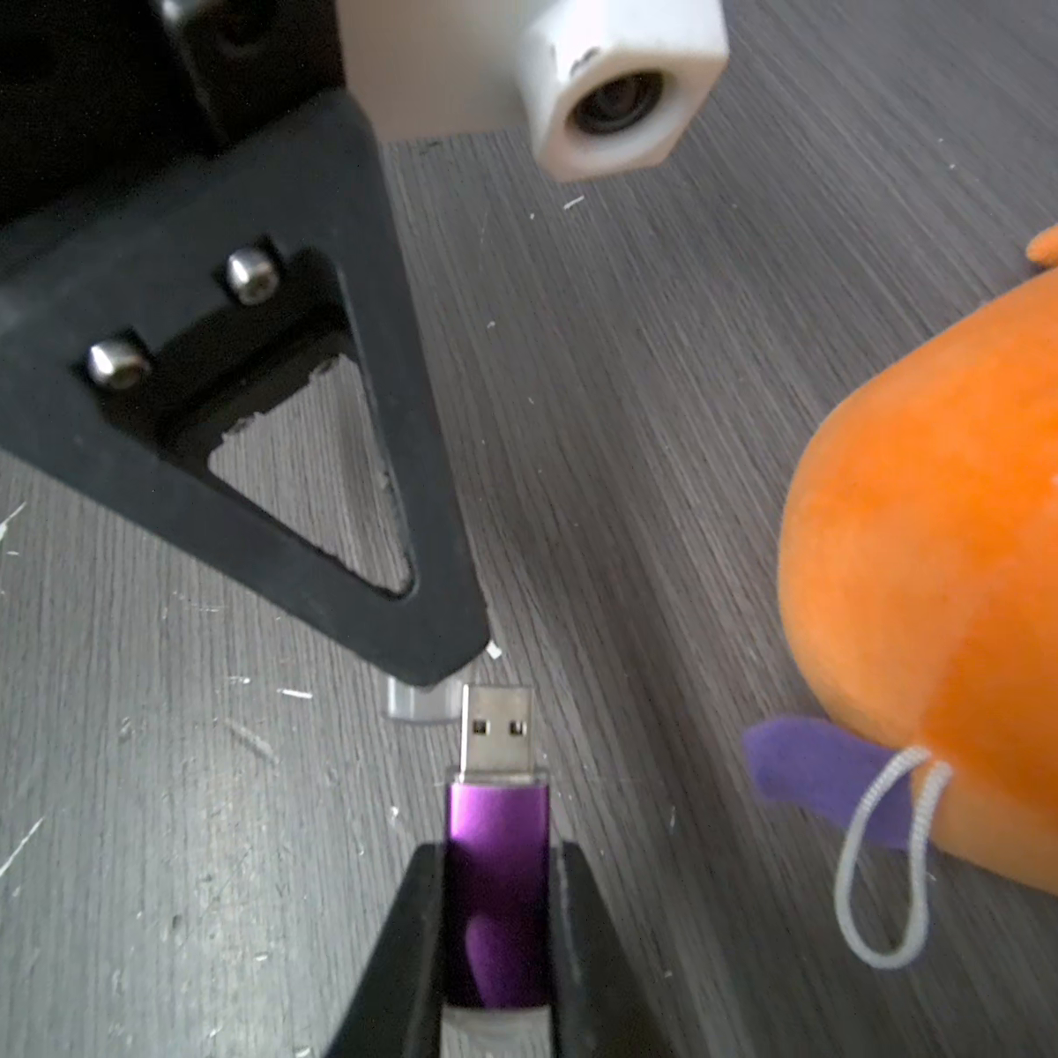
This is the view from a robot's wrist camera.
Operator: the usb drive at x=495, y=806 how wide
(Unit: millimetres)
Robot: about 15 millimetres
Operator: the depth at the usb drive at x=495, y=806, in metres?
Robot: about 0.092 metres
